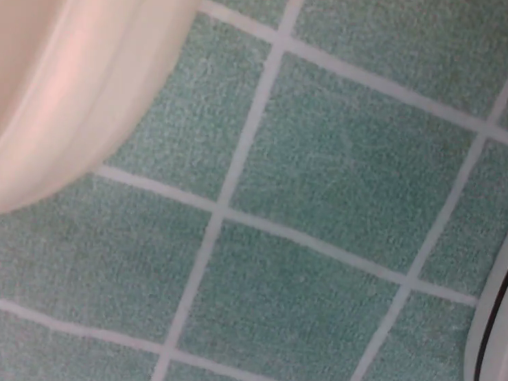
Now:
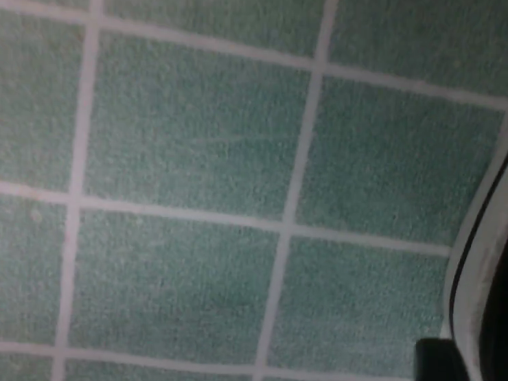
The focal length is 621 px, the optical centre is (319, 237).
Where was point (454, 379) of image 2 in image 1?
on the gripper
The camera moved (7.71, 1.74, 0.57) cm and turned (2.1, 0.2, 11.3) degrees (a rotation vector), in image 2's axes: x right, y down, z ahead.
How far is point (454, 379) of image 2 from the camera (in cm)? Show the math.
Same point in image 1: it moves with the camera, so can't triangulate
Depth by eye: about 9.9 cm
